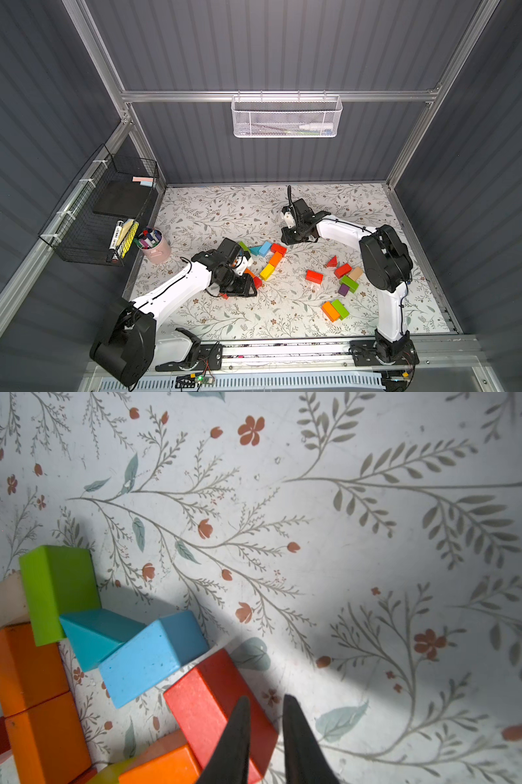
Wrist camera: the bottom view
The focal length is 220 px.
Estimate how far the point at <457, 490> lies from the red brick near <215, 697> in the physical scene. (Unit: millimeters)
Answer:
148 mm
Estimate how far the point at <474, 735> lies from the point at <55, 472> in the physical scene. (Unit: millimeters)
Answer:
326 mm
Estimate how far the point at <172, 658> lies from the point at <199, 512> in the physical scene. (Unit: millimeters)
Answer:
85 mm
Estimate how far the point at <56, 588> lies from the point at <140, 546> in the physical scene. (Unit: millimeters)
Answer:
58 mm
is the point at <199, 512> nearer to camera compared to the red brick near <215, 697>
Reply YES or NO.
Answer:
NO
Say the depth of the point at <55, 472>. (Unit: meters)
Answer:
0.189 m
